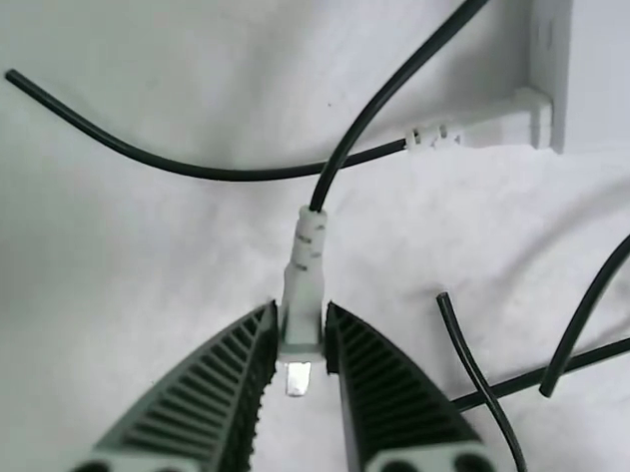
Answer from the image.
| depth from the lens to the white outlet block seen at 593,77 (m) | 0.10 |
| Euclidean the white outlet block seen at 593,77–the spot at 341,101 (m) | 0.06 |
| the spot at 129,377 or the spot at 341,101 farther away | spot at 129,377 |
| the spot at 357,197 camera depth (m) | 0.14 |
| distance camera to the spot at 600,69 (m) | 0.10 |
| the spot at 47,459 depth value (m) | 0.20 |
